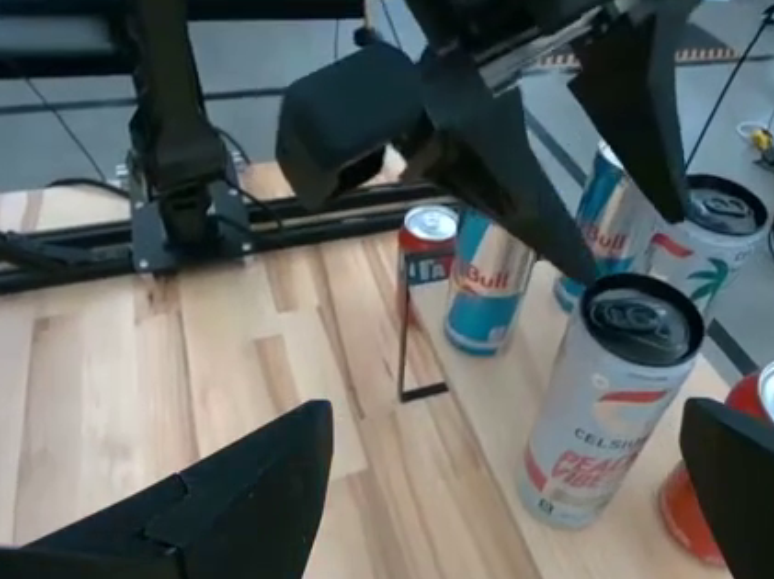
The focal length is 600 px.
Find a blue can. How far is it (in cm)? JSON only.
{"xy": [493, 258], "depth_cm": 35.7}
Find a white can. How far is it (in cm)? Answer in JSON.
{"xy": [703, 249], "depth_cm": 31.1}
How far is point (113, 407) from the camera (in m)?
0.533
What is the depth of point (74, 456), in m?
0.498
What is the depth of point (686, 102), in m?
2.934
